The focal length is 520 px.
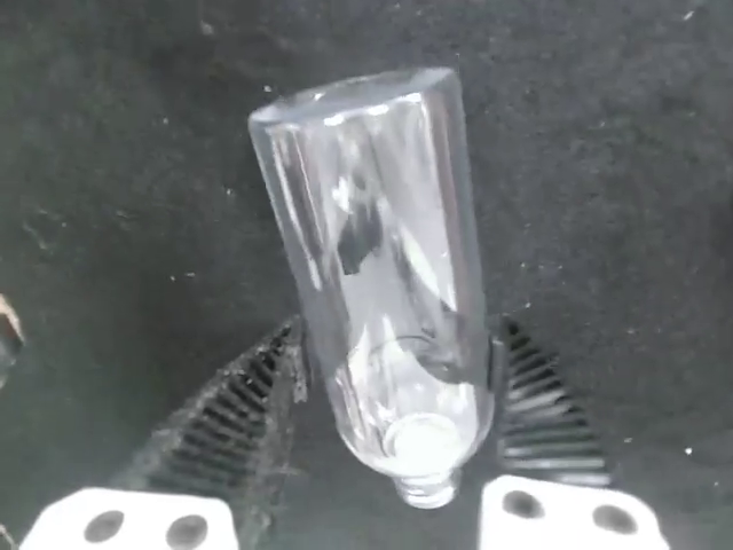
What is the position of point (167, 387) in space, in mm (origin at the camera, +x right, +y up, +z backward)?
(-58, -36, -156)

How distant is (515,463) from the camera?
3.48 inches

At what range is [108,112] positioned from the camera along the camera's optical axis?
0.122 m

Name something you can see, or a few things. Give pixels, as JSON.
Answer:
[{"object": "clear bottle", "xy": [367, 241]}]

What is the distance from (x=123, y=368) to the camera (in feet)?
0.504

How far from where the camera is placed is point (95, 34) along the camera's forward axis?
115 mm

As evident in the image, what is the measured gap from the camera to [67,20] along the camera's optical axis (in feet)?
0.373

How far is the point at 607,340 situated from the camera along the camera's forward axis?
0.147m

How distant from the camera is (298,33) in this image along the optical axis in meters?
0.114

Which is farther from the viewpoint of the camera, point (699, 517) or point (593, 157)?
point (699, 517)

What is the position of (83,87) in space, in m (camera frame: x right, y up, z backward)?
(-0.064, 0.042, -0.120)

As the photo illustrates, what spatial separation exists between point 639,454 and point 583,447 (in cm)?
9.5

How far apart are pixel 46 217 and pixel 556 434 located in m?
0.130

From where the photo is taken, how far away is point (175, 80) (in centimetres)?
11.9

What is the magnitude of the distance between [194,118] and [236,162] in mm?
13

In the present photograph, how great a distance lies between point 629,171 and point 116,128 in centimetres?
12.3

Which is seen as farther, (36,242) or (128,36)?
(36,242)

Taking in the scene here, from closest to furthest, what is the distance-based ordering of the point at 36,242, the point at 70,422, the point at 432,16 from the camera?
the point at 432,16 → the point at 36,242 → the point at 70,422
